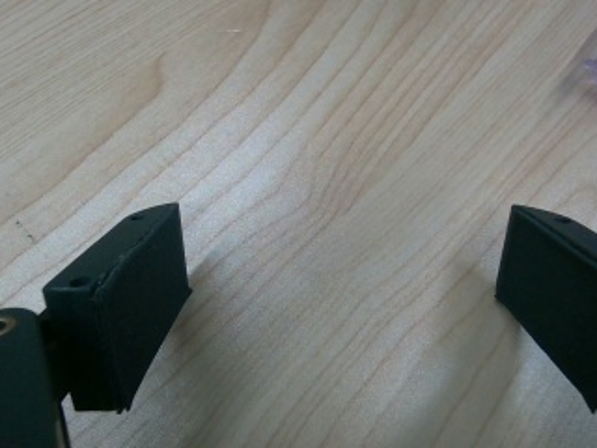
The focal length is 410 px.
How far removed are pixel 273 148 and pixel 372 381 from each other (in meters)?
0.070

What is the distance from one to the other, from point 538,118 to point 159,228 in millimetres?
117

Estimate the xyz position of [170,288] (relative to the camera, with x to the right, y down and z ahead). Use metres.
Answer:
(-0.026, 0.013, 0.083)

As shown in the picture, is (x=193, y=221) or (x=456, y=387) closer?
(x=456, y=387)

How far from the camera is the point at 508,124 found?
12.4 cm

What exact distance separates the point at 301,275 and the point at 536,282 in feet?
0.174

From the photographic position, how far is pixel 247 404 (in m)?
0.091

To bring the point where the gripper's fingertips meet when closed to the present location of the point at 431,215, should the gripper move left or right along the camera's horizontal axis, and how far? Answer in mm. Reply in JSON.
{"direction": "right", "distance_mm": 23}

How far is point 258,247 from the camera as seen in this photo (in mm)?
107

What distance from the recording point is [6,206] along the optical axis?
11.5 cm

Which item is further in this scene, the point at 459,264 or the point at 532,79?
the point at 532,79

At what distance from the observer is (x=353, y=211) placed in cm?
11.2

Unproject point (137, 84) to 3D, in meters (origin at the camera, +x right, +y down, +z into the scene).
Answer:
(-0.053, -0.046, 0.134)

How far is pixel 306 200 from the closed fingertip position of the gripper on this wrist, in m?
0.017

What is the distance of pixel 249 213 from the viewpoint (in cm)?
11.2

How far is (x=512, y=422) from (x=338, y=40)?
4.93 inches

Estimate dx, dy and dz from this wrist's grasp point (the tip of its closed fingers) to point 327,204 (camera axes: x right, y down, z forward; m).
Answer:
(-0.005, -0.012, 0.001)

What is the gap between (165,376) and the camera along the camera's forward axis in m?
0.094

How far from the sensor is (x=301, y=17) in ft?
0.479

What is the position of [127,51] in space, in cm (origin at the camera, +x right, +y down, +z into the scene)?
(-5.9, -6.0, 14.1)

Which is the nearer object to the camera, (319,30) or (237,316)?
(237,316)

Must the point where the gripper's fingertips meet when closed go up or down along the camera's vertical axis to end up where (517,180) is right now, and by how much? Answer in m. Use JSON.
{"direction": "up", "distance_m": 0.019}

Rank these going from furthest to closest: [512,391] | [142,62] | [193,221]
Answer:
[142,62] → [193,221] → [512,391]

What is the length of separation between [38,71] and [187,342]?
0.108m

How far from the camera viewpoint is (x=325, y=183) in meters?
0.116

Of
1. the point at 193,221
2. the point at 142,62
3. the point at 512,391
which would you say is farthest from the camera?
the point at 142,62
